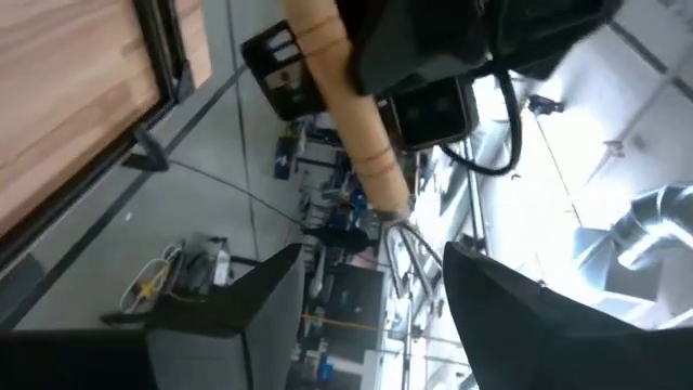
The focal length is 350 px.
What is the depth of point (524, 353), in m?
0.07
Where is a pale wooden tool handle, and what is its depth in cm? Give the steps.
Position in the image: (314, 20)
Edges: (330, 112), (370, 96)
Size in pixels = sqrt((370 - 330)^2 + (112 - 96)^2) = 43 px
Actual size: about 1.5 cm
Distance = focal length * actual size / size in pixels = 350 * 1.5 / 43 = 12.2 cm
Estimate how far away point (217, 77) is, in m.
2.62
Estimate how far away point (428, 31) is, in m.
0.16
